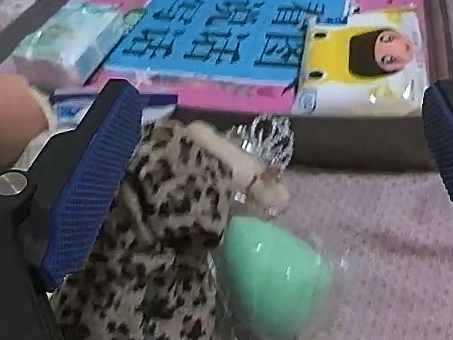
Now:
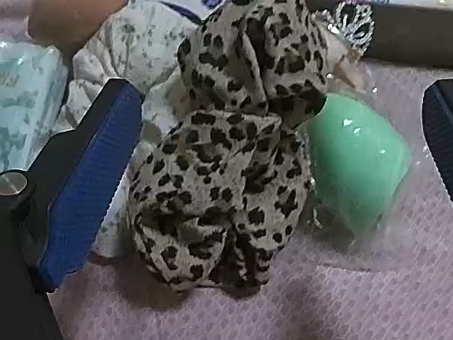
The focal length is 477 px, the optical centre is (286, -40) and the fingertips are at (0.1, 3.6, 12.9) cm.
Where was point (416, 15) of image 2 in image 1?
[337, 125]
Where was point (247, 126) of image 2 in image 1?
[136, 267]
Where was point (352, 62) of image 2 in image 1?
[269, 180]
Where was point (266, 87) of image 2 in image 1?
[153, 229]
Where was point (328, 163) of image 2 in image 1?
[240, 287]
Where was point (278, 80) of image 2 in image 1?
[165, 222]
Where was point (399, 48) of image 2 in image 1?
[328, 154]
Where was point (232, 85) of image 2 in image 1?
[120, 227]
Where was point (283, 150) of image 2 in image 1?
[189, 280]
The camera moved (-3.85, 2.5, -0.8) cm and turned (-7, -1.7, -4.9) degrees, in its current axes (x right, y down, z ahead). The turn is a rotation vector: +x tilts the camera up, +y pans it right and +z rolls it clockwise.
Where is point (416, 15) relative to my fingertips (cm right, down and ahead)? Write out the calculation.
Same point in image 1: (337, 125)
Lens distortion: small
Corrected for the turn = (337, 125) rotated by (7, 1.7, 4.9) degrees = (338, 67)
Disparity in x = 338 - 416 = -78 px
Pixels from centre = 338 - 286 = 52 px
Depth = (focal length × move right - pixels from centre × move ahead) / disparity = (477 × (-3.85) - 52 × (-0.8)) / (-78) = (-1836.45 - (-41.6)) / (-78) = -1794.85 / (-78) = 23.0 cm
Right of the camera ≈ 6.5 cm
Down from the camera ≈ 2.7 cm
Offset = (right, down, depth) - fingertips = (6.5, 2.7, 23.0) - (0.1, 3.6, 12.9) = (6.4, -0.9, 10.1) cm
Would closing now pinch that exact spot? no
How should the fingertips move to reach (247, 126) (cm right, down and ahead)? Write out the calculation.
Same point in image 1: (136, 267)
Lens distortion: too large to triangulate
Estimated depth ≈ 14.2 cm
Right of the camera ≈ -1.2 cm
Down from the camera ≈ 5.2 cm
Offset = (right, down, depth) - fingertips = (-1.2, 5.2, 14.2) - (0.1, 3.6, 12.9) = (-1.3, 1.6, 1.3) cm
Would closing now pinch that exact spot? no
